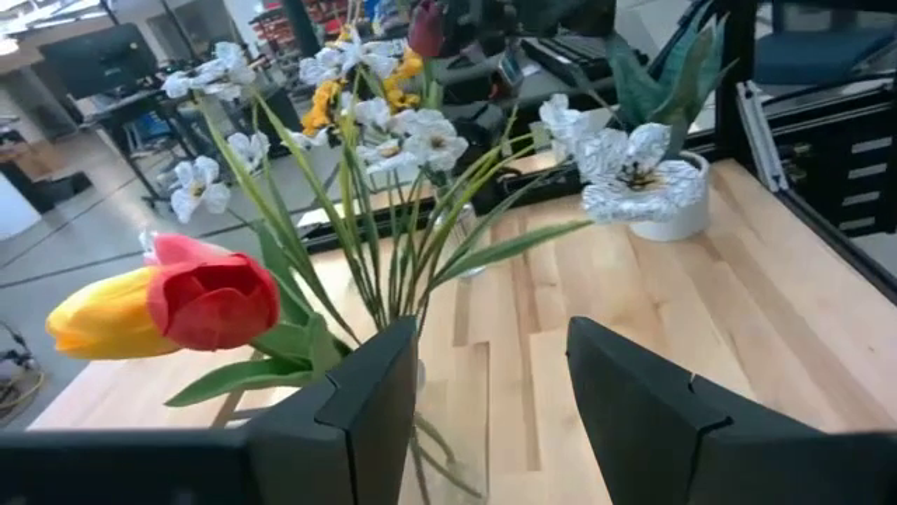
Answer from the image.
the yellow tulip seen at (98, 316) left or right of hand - left
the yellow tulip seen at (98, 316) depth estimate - 0.144 m
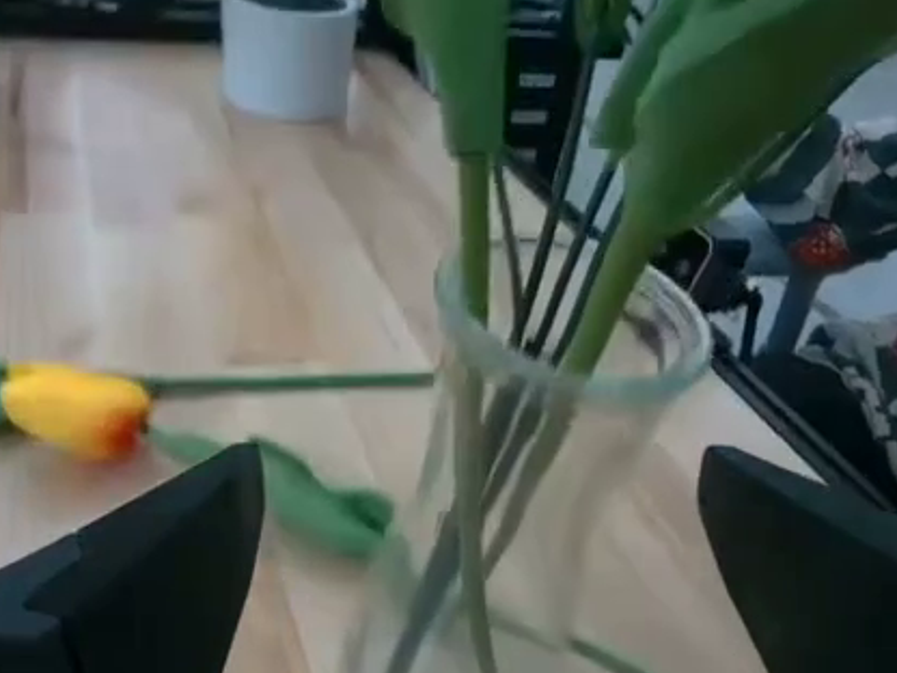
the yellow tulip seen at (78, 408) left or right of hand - left
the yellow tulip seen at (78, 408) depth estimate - 0.236 m
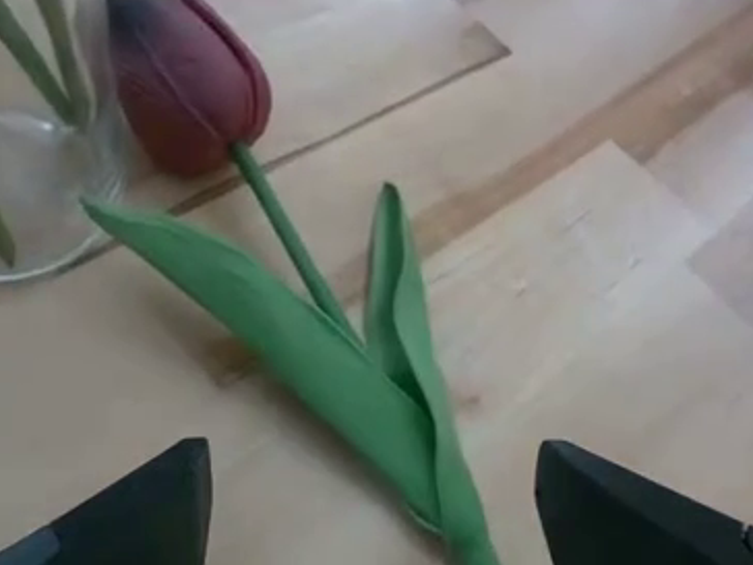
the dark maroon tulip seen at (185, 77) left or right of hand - left
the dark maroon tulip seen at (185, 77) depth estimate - 0.166 m
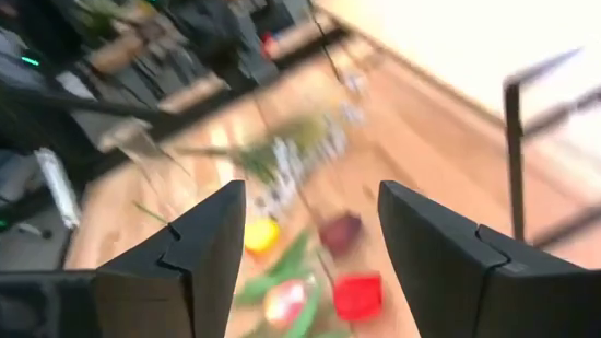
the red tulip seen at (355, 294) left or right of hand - right
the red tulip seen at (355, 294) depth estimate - 0.301 m
